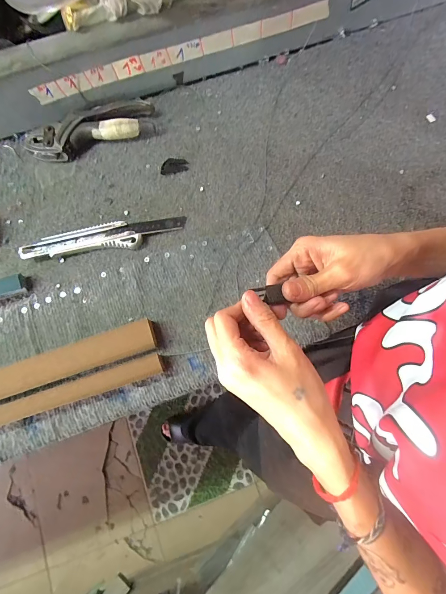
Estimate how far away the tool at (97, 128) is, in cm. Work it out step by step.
Opposite edges: (26, 151), (154, 106)
Actual size parallel to the image plane ≈ 18.5 cm
Size in the image = sqrt((154 - 26)^2 + (151 - 106)^2) = 136 px
Focal length ≈ 290 px
Distance = focal length * actual size / size in the image = 290 * 18.5 / 136 = 39.4 cm
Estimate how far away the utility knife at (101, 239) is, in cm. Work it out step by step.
Opposite edges: (22, 246), (183, 228)
Actual size parallel to the image plane ≈ 20.6 cm
Size in the image = sqrt((183 - 22)^2 + (246 - 228)^2) = 162 px
Distance = focal length * actual size / size in the image = 290 * 20.6 / 162 = 36.9 cm
